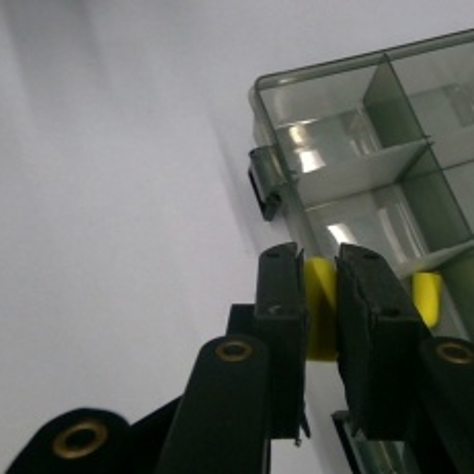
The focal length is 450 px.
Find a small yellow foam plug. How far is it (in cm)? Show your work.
Pixel: (319, 271)
Opposite edges: (320, 257), (320, 360)
Apparent size = 360 − 257 = 103 px
True size ≈ 2.1 cm
Depth = focal length × true size ÷ apparent size = 450 × 2.1 ÷ 103 = 9.2 cm
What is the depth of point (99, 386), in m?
0.19
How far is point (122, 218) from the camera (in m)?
0.22
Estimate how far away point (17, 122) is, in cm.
22.6
